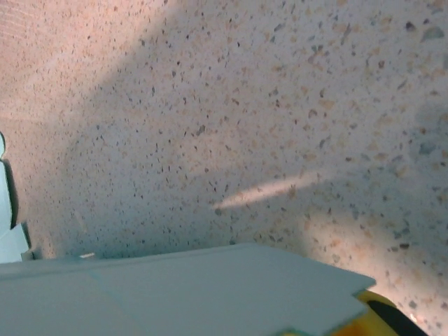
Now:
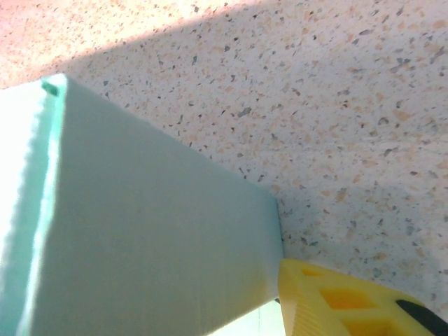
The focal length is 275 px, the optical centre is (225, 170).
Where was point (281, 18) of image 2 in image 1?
[208, 33]
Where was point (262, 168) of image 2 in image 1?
[226, 178]
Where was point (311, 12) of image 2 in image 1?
[230, 20]
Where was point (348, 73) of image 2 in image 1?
[274, 73]
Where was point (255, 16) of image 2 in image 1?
[187, 36]
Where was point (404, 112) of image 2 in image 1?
[329, 99]
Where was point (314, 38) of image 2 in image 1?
[238, 45]
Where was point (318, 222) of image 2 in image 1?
[279, 220]
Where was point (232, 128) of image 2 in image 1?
[195, 147]
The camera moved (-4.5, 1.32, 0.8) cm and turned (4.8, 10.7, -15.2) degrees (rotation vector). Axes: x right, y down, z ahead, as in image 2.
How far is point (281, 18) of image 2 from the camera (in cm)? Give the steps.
Match in image 1: (208, 33)
Lens distortion: small
With the camera's turn undone = (208, 33) rotated by (-4.8, -10.7, 15.2) degrees = (191, 52)
Shift in x = 191 - 281 = -90 px
Pixels from centre = 191 - 225 = -34 px
Depth = (focal length * move right - pixels from centre * move ahead) / shift = (275 * (-4.5) - (-34) * 0.8) / (-90) = (-1237.5 - (-27.2)) / (-90) = -1210.3 / (-90) = 13.4 cm
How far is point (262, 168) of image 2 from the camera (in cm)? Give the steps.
Match in image 1: (226, 178)
Lens distortion: small
With the camera's turn undone = (226, 178) rotated by (-4.8, -10.7, 15.2) degrees = (169, 194)
Shift in x = 169 - 262 = -93 px
Pixels from centre = 169 - 225 = -56 px
Depth = (focal length * move right - pixels from centre * move ahead) / shift = (275 * (-4.5) - (-56) * 0.8) / (-93) = (-1237.5 - (-44.8)) / (-93) = -1192.7 / (-93) = 12.8 cm
